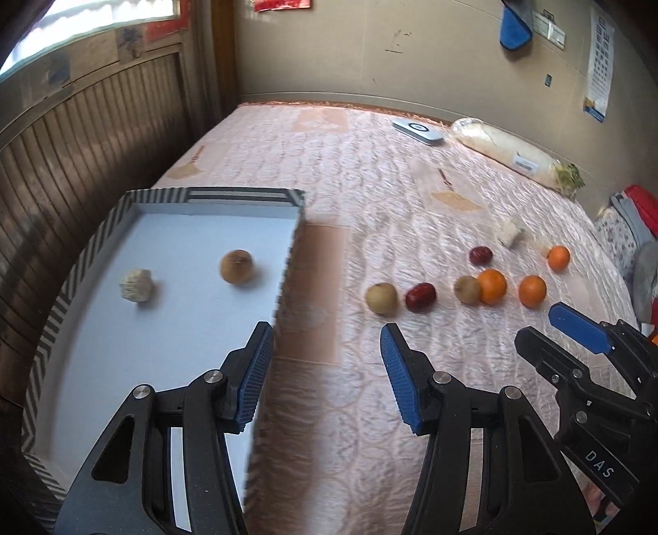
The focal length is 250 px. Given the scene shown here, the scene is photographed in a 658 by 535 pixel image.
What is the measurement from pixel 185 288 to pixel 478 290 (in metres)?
0.251

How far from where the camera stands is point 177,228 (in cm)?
23.6

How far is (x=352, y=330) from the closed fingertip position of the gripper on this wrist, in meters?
0.055

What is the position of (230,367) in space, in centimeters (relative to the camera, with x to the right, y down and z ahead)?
(-3.4, 3.5, 8.2)

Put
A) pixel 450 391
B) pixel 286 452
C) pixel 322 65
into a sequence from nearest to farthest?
pixel 450 391 < pixel 286 452 < pixel 322 65

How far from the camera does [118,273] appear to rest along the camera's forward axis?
0.645ft

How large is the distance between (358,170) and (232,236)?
18.9 centimetres

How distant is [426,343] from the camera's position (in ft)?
0.579

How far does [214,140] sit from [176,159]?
0.189m

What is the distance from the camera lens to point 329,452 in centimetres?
12.8

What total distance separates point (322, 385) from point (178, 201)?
23.4 centimetres

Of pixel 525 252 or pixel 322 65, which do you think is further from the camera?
pixel 322 65

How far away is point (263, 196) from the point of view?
0.231m

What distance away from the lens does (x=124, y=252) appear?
213mm

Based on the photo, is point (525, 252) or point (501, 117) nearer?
point (525, 252)

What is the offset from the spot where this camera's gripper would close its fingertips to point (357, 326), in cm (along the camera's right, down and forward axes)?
(2.4, 0.8, 5.3)

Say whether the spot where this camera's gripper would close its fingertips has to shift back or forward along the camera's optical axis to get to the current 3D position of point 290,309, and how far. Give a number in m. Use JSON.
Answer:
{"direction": "forward", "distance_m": 0.059}

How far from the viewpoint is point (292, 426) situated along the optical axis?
0.138 meters

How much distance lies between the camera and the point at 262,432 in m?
0.134

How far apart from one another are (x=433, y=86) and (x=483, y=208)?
0.550 m

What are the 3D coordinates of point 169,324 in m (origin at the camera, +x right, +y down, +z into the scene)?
(-0.125, 0.044, 0.172)

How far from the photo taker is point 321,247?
22.9 cm

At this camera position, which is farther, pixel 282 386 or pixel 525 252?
pixel 525 252

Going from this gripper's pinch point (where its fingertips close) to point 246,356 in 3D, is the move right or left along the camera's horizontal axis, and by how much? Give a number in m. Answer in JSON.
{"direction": "left", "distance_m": 0.030}

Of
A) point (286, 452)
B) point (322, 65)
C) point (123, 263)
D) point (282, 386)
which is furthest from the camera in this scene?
point (322, 65)

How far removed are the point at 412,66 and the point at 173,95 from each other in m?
0.639

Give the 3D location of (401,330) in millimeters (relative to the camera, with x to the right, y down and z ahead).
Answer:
(58, 47, 183)
